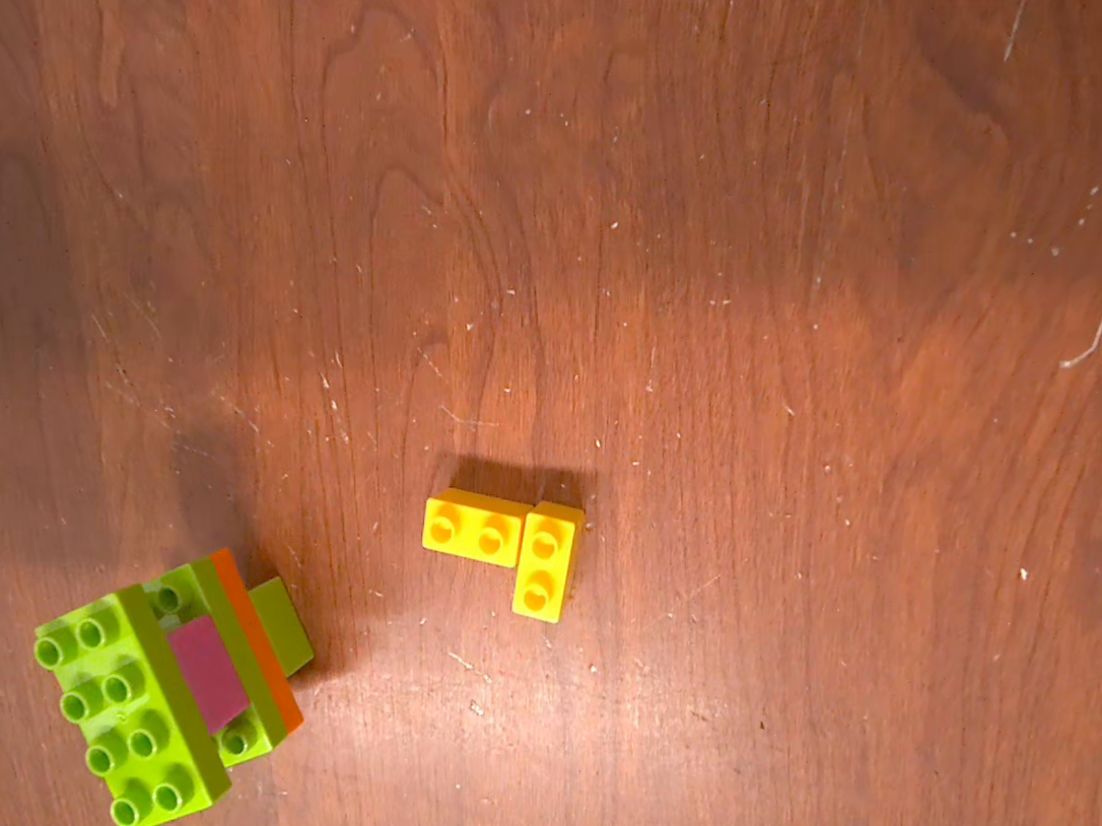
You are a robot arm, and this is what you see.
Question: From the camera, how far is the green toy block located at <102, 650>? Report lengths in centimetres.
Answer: 19.4 cm

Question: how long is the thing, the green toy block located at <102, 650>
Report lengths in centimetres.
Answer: 6.2 cm

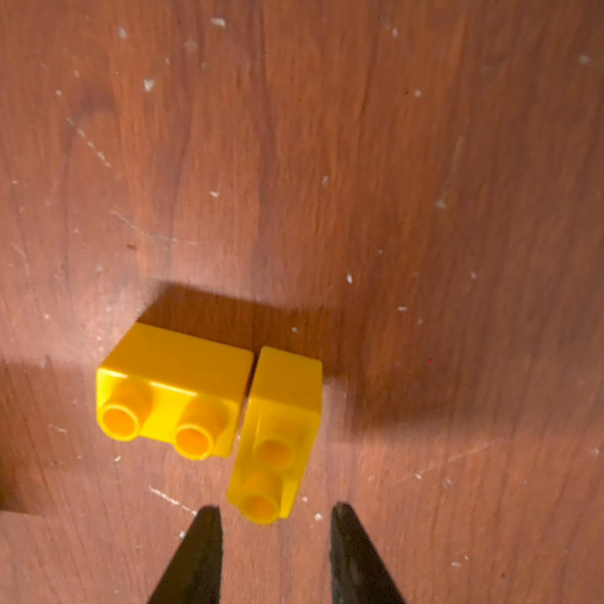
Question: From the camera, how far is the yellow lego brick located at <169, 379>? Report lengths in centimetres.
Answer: 8.3 cm

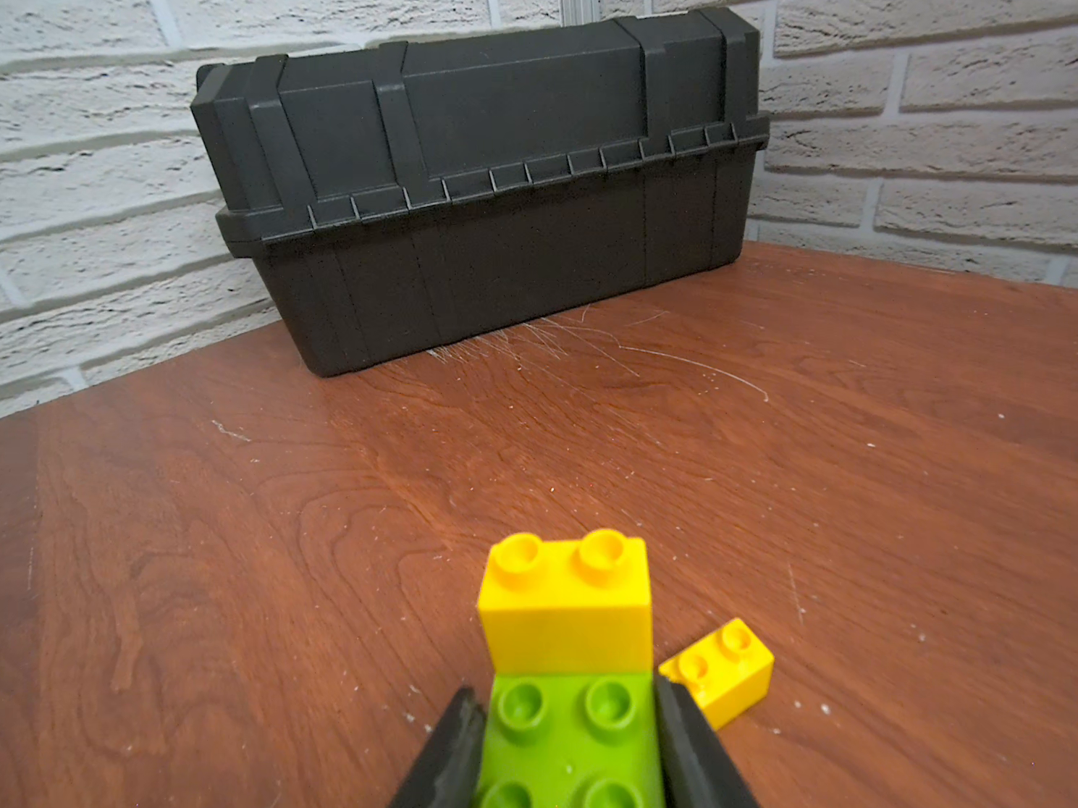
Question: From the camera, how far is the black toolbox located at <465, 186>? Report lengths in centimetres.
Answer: 33.3 cm

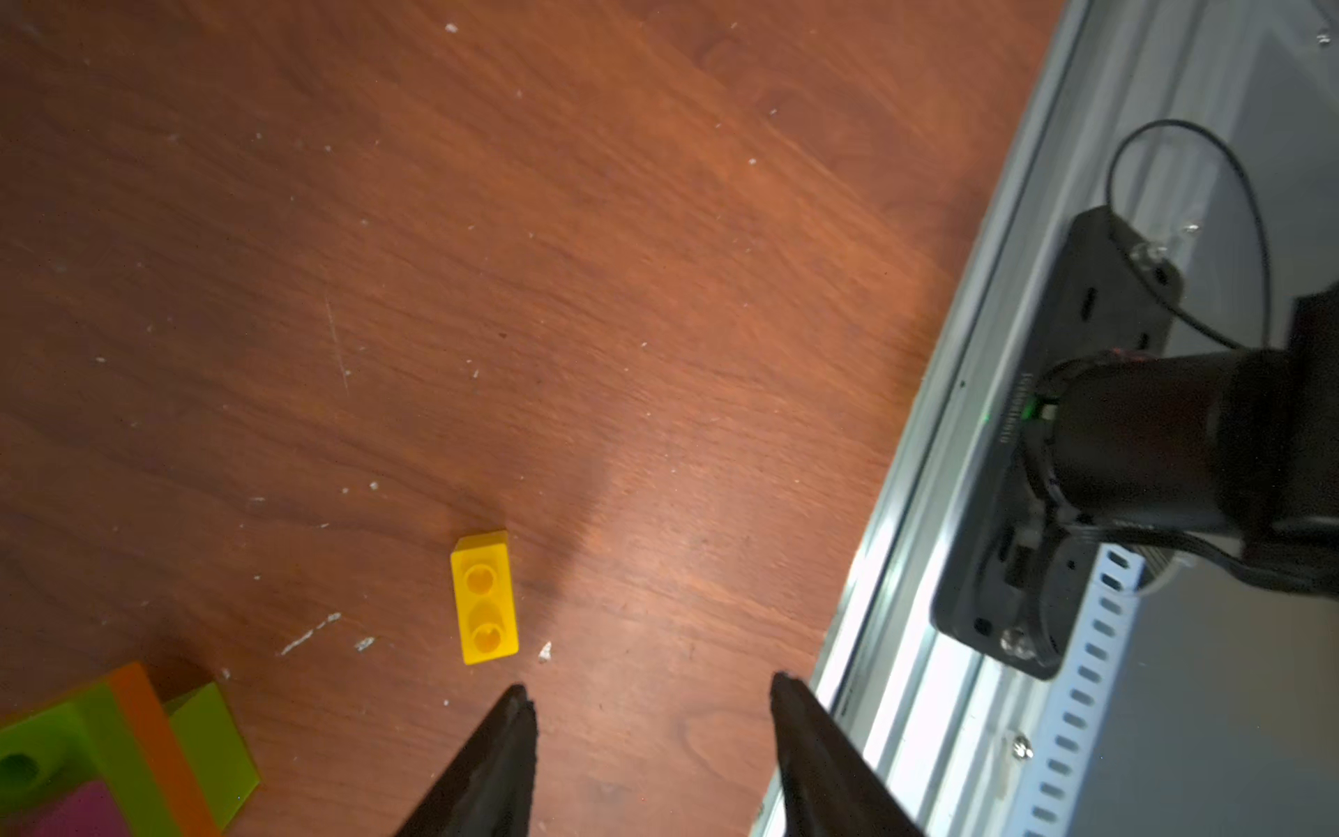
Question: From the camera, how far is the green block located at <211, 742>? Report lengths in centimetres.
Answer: 13.0 cm

